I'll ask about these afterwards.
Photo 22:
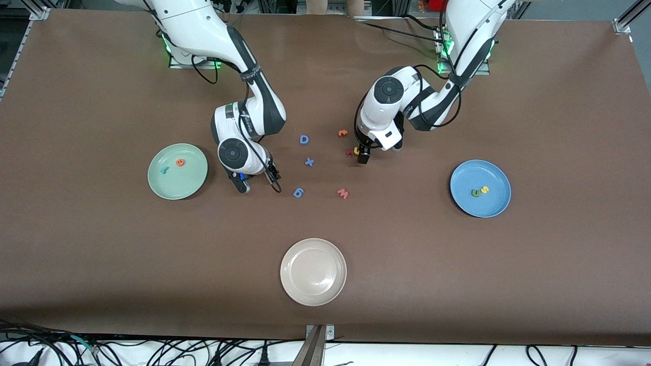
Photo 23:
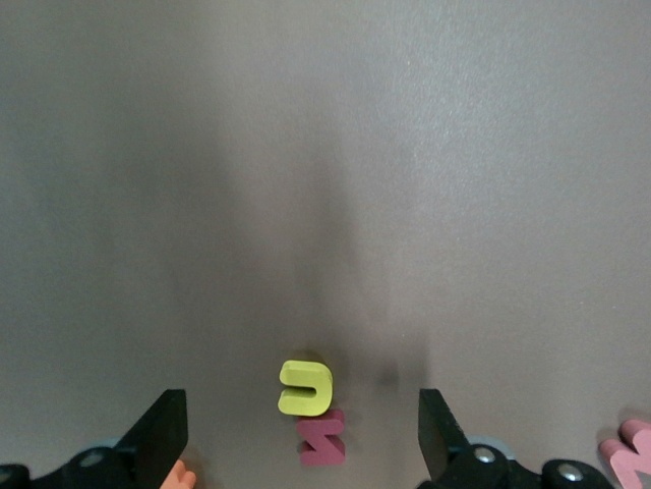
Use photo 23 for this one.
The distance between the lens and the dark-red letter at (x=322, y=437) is 184 millimetres.
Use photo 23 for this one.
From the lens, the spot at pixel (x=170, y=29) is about 156 millimetres away.
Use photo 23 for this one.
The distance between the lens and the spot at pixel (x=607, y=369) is 178 millimetres.
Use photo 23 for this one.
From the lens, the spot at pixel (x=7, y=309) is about 184 millimetres away.
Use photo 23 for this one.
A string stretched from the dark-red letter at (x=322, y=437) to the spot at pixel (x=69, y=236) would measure 147 millimetres.
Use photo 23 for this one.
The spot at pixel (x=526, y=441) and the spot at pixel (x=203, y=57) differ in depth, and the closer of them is the spot at pixel (x=203, y=57).
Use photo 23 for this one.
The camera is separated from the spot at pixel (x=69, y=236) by 175 millimetres.
